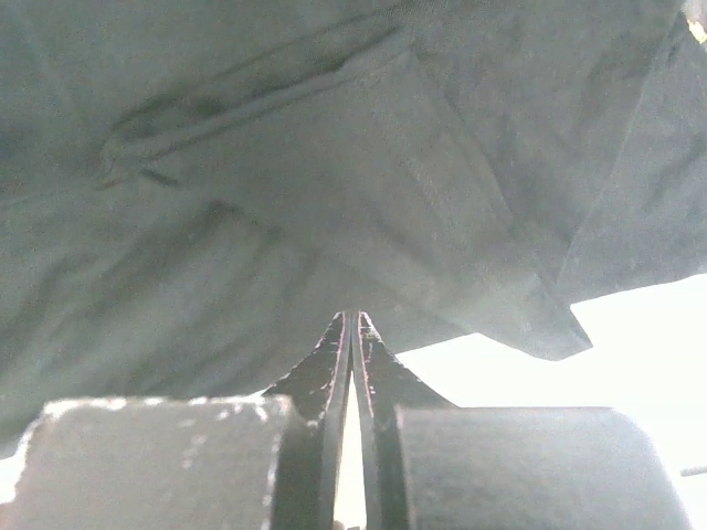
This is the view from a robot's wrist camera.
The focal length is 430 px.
Question: Depth of pixel column 629, row 158 from the viewer, in cm? Round it.
Answer: 19 cm

Question: Estimate how far from the lens pixel column 527, row 34 is. Measure in cm. Round it.
Answer: 16 cm

Question: Checking: how far is pixel column 544, row 233 from my camera right now, in cm? Round it.
Answer: 20 cm

